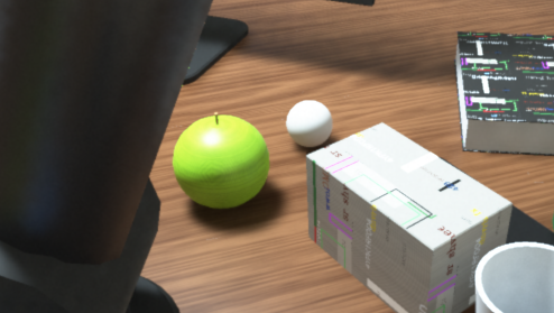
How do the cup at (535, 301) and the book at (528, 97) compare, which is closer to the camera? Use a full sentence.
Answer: For the cup at (535, 301) versus the book at (528, 97), closer to the camera is the cup.
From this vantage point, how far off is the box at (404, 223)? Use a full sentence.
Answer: The box at (404, 223) is at a depth of 42.3 centimeters.
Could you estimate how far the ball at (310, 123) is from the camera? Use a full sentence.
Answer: The ball at (310, 123) has a depth from the camera of 61.5 centimeters.
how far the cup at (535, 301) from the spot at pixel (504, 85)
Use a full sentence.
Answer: The distance of the cup at (535, 301) from the spot at pixel (504, 85) is about 29.4 centimeters.
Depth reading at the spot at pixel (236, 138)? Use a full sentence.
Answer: The spot at pixel (236, 138) sits 53.7 centimeters from the camera.
